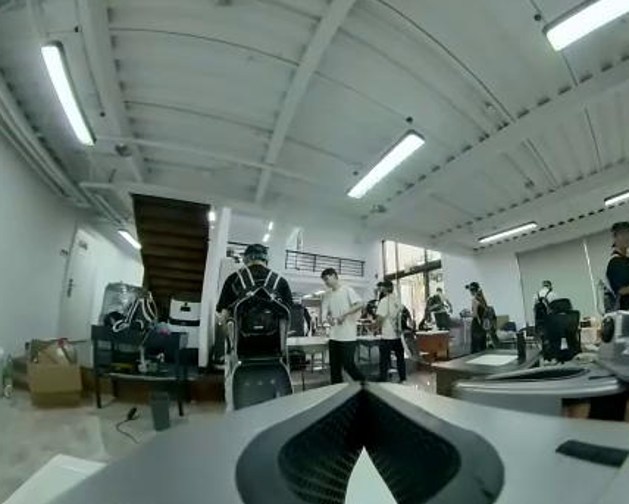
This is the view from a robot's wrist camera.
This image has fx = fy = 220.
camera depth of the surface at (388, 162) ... 2.0m.
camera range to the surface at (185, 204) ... 3.5m.
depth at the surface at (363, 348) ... 3.3m.
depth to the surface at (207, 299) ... 3.1m.
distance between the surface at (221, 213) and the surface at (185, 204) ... 0.7m.
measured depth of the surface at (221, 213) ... 3.5m.
